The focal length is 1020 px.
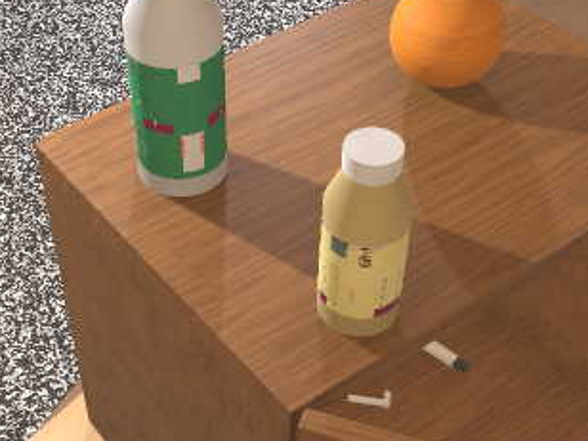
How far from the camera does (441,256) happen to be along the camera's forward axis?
62.4cm

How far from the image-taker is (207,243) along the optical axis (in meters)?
0.627

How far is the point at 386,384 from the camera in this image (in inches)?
36.94

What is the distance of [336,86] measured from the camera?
0.748 metres

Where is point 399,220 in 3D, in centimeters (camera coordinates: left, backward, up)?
(-5.3, -52.5, 0.0)

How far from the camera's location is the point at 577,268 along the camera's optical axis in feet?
2.880

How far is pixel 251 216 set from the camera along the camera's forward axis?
0.646 m

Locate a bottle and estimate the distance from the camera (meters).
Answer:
[176,67], 0.591 meters

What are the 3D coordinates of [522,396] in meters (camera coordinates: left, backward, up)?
(-0.202, -0.934, -0.157)

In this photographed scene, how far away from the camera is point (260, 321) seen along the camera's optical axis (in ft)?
1.909

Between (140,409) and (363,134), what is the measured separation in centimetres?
34.1

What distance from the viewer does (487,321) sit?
0.998 meters
